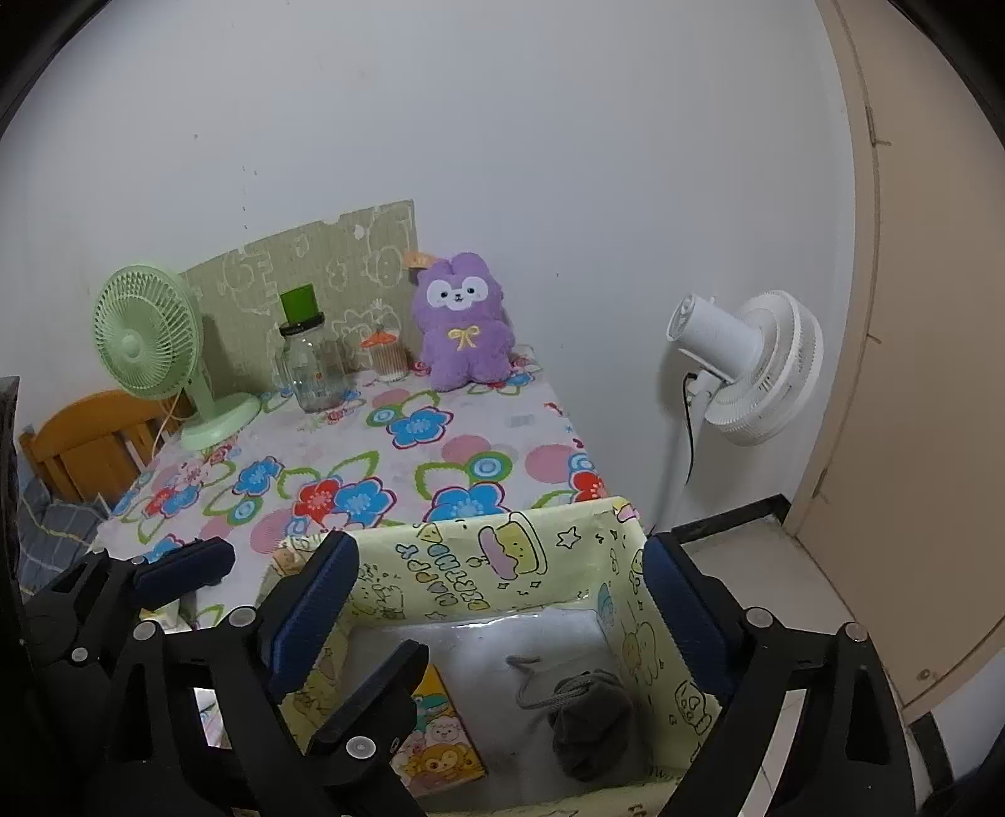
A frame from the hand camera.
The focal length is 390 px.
Checking the white fan at <759, 359> against the grey drawstring pouch at <591, 704>, the one with less depth is the grey drawstring pouch.
The purple plush at <458, 299> has a width of 4.8 inches.
The camera sees the purple plush at <458, 299> at a depth of 21.0 inches.
The vector from the purple plush at <458, 299> to the grey drawstring pouch at <591, 704> has a length of 20.2 inches.
